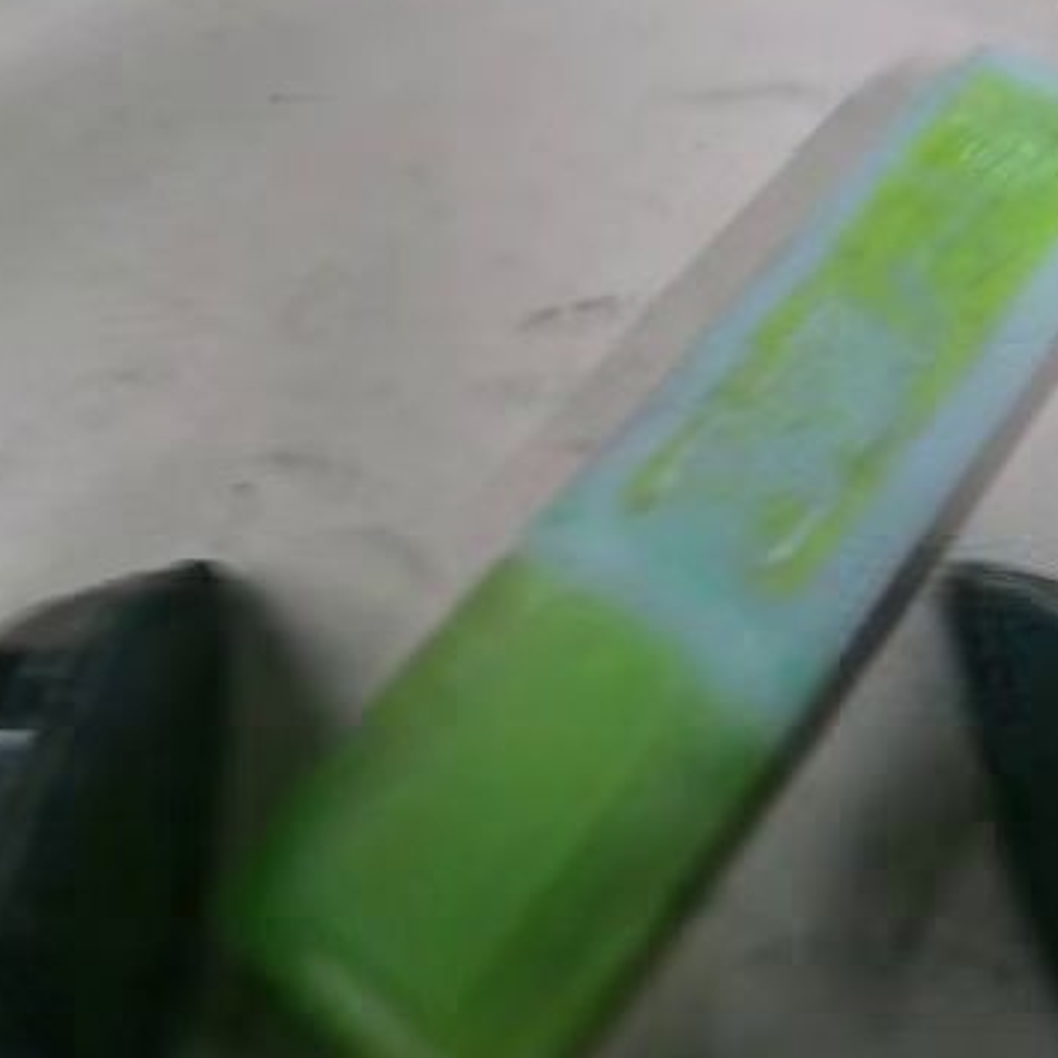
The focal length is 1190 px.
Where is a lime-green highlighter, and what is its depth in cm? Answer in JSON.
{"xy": [461, 898], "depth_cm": 7.6}
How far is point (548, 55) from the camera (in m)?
0.131
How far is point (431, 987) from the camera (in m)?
0.074
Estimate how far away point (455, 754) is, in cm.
8.1
